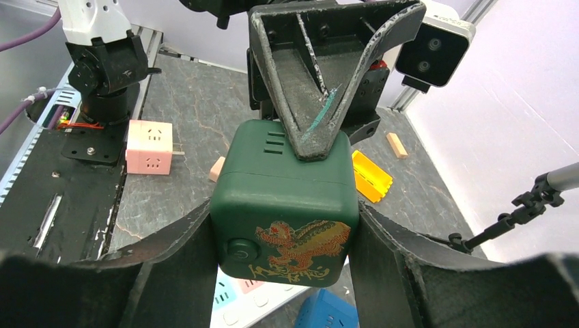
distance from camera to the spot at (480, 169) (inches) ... 27
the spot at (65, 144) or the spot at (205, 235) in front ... spot at (205, 235)
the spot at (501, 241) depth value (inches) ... 24
